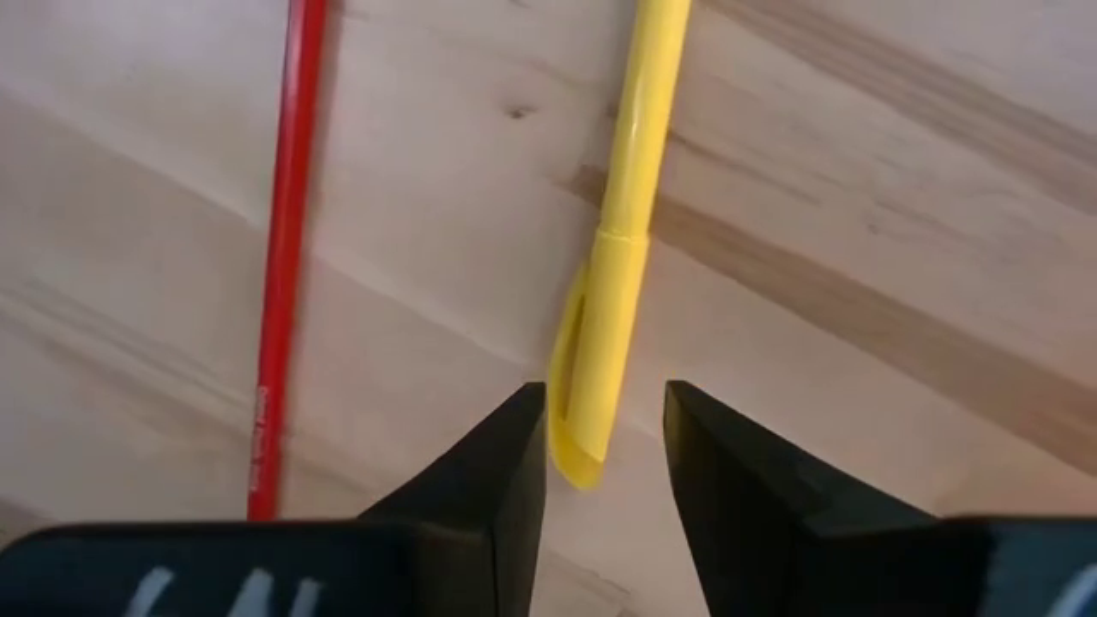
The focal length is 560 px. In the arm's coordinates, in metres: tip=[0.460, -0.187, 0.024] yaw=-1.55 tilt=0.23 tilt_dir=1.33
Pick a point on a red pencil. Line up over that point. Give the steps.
Red pencil: at (281, 257)
Going straight down, the gripper lands at: (621, 368)
Offset right in the image ~ -0.085 m
Offset up in the image ~ 0.022 m
Image right, in the arm's axes = (cos(yaw), sin(yaw)) = (cos(-1.55), sin(-1.55)) = (0.021, -1.000)
Image up, in the arm's axes = (-sin(yaw), cos(yaw)) = (1.000, 0.021)
Move = offset right * image right + offset up * image up = -0.085 * (0.021, -1.000) + 0.022 * (1.000, 0.021) = (0.020, 0.085) m
Goal = tip + move = (0.460, -0.187) + (0.020, 0.085) = (0.480, -0.102) m
Distance to move = sqrt(0.020**2 + 0.085**2) = 0.087 m
Lined up to begin with (within 0.02 m)? 0.087 >= 0.02, so no
